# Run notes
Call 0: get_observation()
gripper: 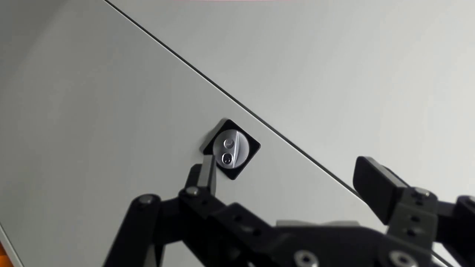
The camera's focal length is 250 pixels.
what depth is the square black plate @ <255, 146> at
50.0 cm.
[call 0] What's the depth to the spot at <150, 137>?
57.6 cm.
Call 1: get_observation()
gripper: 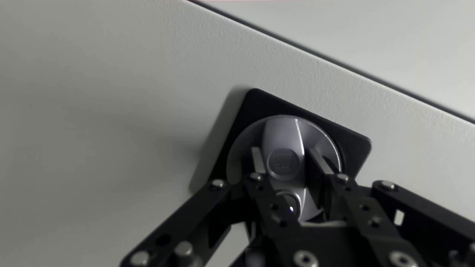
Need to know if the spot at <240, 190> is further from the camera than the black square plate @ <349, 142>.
Nope.
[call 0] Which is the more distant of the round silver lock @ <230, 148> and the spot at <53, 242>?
The spot at <53, 242>.
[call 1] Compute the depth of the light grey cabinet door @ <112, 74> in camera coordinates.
19.4 cm.
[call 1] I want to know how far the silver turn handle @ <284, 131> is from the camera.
17.4 cm.
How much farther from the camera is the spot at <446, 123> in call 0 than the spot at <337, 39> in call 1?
24.3 cm.
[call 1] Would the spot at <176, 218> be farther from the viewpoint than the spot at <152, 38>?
Nope.
